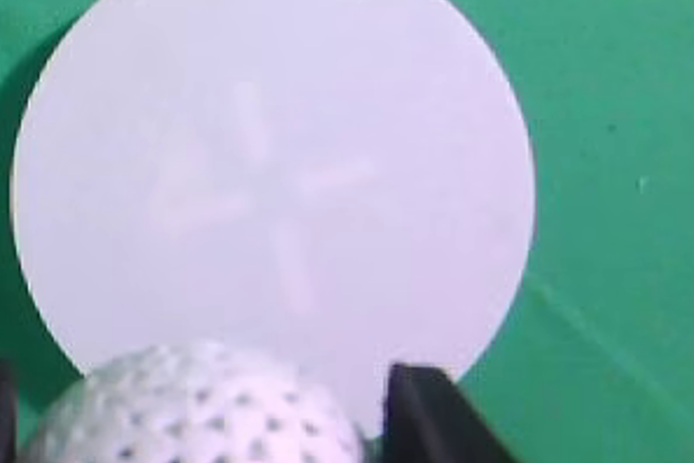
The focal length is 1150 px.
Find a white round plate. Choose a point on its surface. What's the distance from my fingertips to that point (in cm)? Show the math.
Where the fingertips would meet: pixel (208, 458), depth ~ 12.0 cm
White round plate: pixel (272, 148), depth ~ 26.5 cm
Ahead = object depth - fingertip depth = 26.5 - 12.0 = 14.5 cm
Right of the fingertips ~ 1.7 cm
Down from the fingertips ~ -3.3 cm
Straight-line distance = sqrt(ahead**2 + right**2 + down**2) = sqrt(14.5**2 + 1.7**2 + (-3.3)**2) = 15.0 cm
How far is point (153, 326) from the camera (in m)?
0.266
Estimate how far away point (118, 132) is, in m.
0.267
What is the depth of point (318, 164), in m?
0.264
